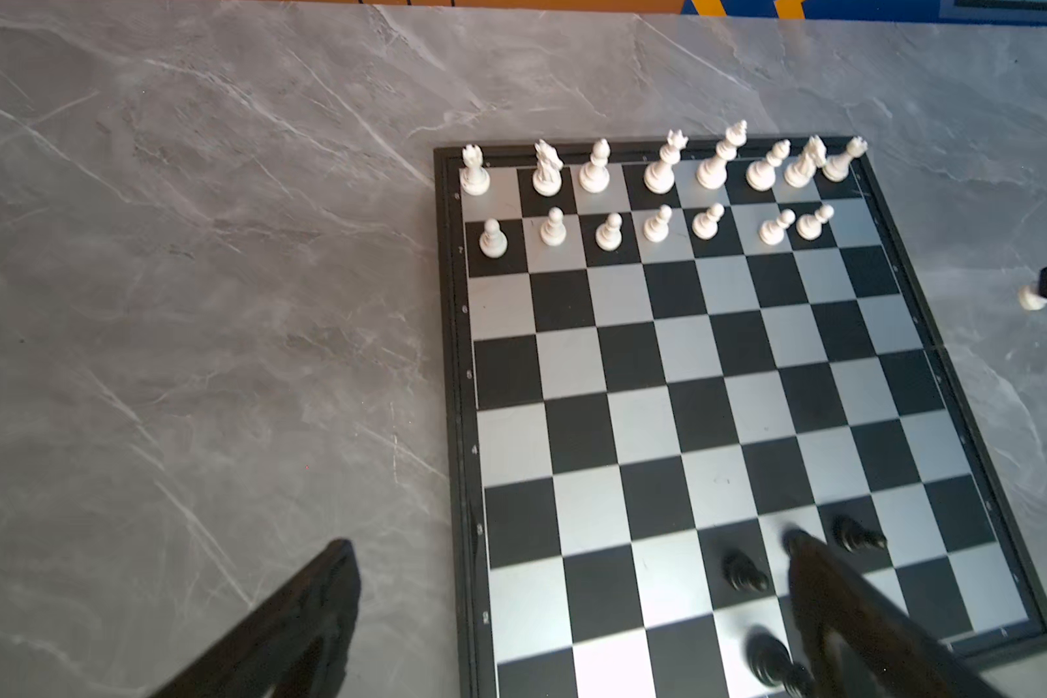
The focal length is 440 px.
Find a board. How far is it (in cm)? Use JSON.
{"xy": [697, 349], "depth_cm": 26.3}
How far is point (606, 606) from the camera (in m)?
0.213
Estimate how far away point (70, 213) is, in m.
0.258
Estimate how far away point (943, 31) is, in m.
0.433
